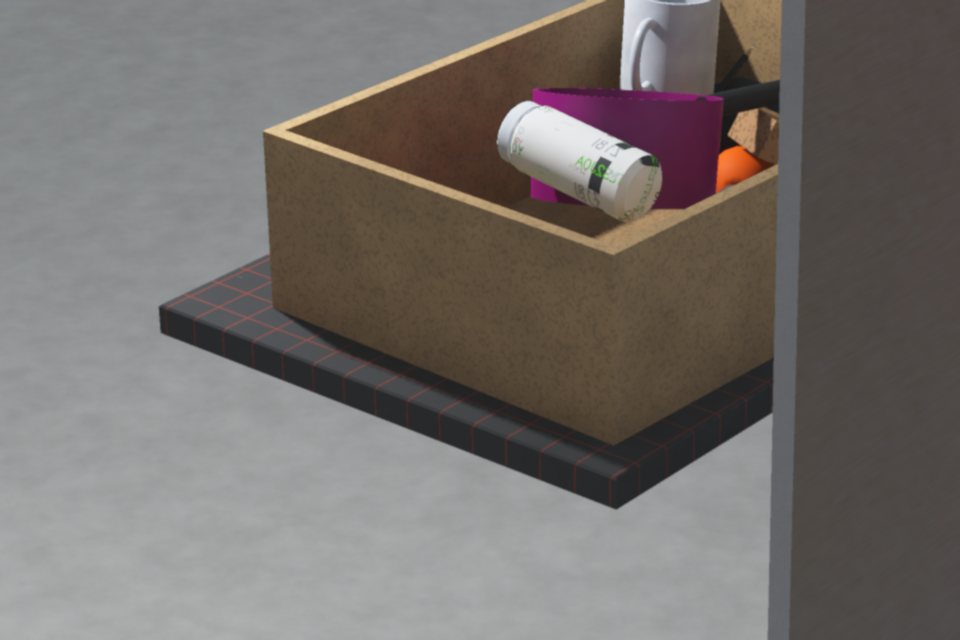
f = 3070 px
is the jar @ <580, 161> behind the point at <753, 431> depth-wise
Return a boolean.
False
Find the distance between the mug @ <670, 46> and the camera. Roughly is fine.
9 feet
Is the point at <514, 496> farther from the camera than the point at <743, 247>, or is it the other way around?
The point at <514, 496>
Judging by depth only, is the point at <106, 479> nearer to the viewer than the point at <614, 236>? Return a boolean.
False
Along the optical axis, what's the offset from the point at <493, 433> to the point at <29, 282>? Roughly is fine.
7 feet
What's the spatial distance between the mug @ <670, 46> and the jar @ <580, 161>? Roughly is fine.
1 foot
